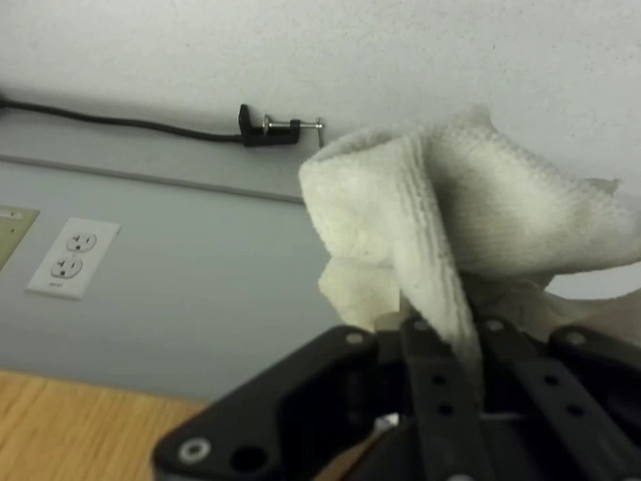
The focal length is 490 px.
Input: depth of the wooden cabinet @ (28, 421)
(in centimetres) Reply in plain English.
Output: The camera is separated from the wooden cabinet @ (28, 421) by 15 cm.
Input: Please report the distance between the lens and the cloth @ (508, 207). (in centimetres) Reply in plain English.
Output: From the lens, the cloth @ (508, 207) is about 13 cm away.
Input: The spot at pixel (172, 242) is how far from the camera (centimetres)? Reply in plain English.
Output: From where the picture was taken, the spot at pixel (172, 242) is about 65 cm away.
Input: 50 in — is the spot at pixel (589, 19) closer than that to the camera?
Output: yes
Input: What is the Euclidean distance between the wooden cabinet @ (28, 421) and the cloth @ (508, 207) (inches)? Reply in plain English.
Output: Measured point to point, the wooden cabinet @ (28, 421) and the cloth @ (508, 207) are 6 in apart.
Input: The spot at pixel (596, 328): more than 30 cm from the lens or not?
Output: no
